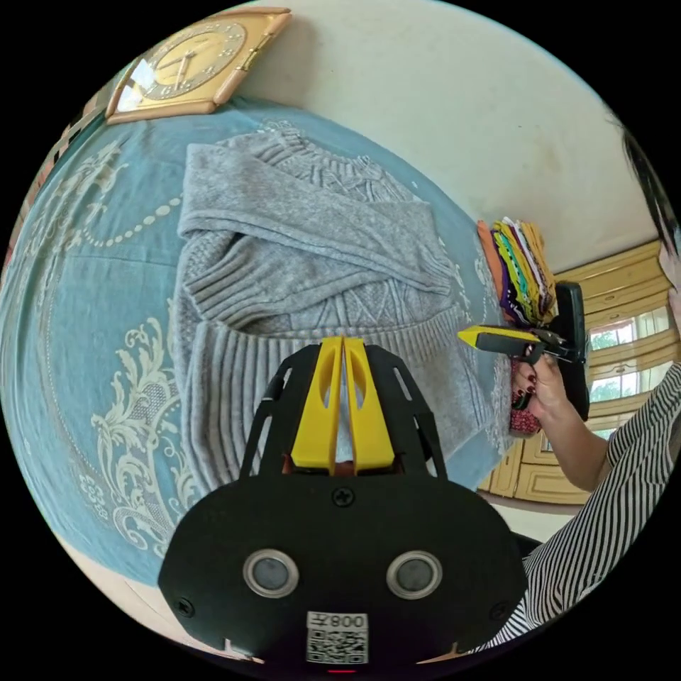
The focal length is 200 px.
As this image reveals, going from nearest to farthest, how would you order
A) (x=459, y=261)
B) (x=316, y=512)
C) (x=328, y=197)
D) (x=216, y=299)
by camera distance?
(x=316, y=512) → (x=216, y=299) → (x=328, y=197) → (x=459, y=261)

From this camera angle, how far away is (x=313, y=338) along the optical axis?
26.6cm

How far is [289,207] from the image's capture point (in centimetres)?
25.4

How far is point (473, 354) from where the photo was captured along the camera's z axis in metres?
0.477

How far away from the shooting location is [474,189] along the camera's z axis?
61.0cm

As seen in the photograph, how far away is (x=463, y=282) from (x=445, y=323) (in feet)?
0.860

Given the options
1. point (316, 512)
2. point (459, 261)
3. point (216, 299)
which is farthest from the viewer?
point (459, 261)

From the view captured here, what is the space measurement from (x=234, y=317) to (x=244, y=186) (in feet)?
0.653

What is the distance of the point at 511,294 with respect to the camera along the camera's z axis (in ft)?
2.276

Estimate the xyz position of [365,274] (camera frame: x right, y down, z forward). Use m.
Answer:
(0.038, -0.117, 0.309)

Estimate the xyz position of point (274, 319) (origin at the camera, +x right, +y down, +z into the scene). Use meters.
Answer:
(-0.085, -0.035, 0.241)

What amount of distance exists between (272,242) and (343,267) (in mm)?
112

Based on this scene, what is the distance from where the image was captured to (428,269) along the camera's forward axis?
1.311ft

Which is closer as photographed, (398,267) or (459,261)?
(398,267)

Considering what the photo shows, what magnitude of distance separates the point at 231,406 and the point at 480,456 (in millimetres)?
681

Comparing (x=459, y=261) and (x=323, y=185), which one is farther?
(x=459, y=261)

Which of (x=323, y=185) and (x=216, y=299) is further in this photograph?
(x=323, y=185)

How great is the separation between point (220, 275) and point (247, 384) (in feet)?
0.431

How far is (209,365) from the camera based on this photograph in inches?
7.37

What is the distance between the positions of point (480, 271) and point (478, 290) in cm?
14.3

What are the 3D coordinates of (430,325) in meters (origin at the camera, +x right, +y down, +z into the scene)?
(0.182, -0.046, 0.389)

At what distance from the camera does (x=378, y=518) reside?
4.2cm

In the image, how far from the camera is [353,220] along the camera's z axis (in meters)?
0.309
